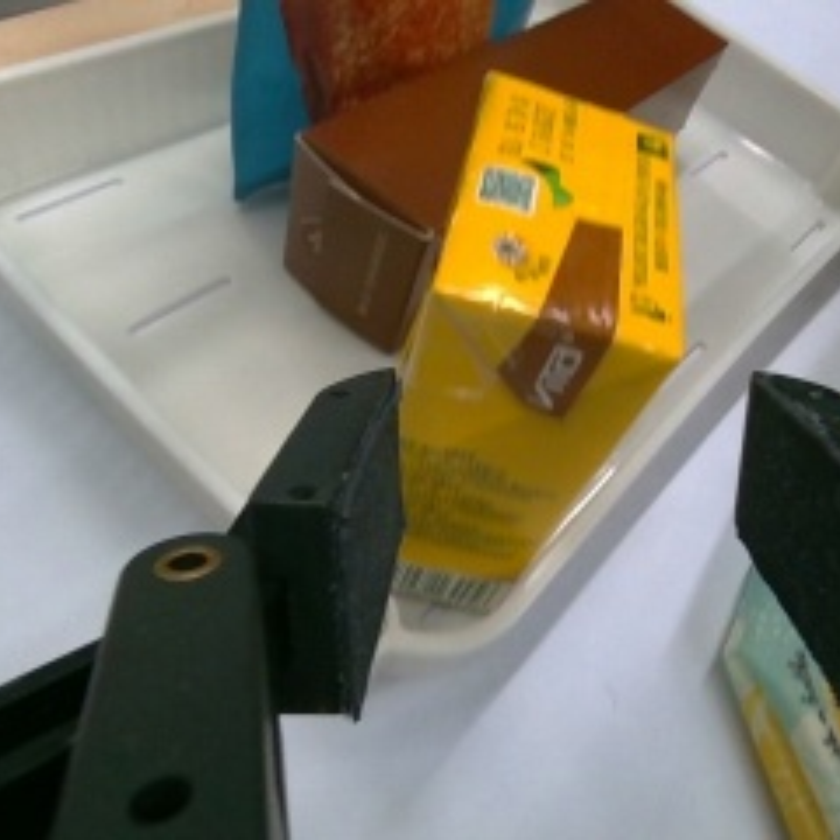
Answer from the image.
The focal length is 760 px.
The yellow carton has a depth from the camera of 11.3 cm.
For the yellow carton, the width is 3.9 cm.
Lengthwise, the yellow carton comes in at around 11.8 cm.
